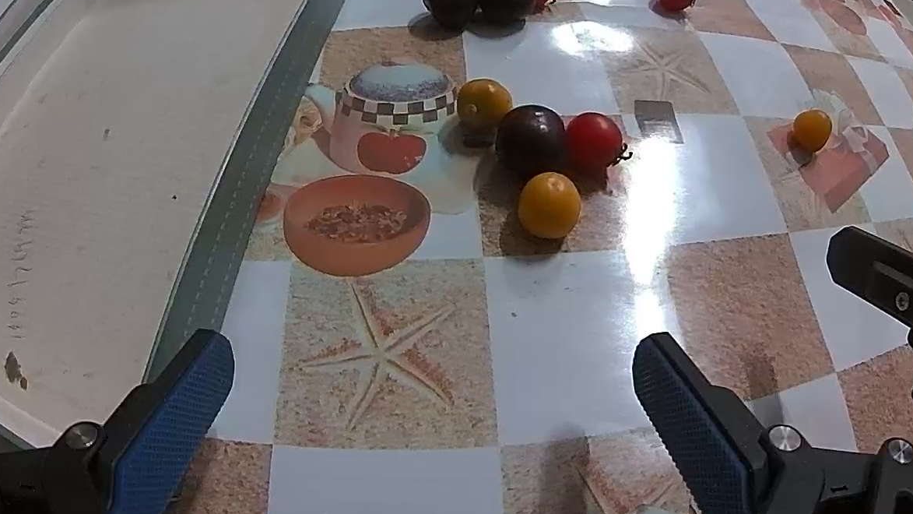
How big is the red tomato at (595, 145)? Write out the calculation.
Real size ≈ 2.2 cm
Opposite edges: (593, 112), (597, 171)
Apparent size = sqrt((597 - 593)^2 + (171 - 112)^2) = 59 px
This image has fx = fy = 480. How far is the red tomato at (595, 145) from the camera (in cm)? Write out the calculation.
Distance = focal length * real size / apparent size = 480 * 2.2 / 59 = 17.9 cm
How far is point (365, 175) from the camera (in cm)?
18.0
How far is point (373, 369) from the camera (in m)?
0.140
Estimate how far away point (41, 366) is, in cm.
12.9
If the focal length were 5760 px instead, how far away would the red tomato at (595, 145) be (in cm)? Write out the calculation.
Distance = focal length * real size / apparent size = 5760 * 2.2 / 59 = 214.8 cm
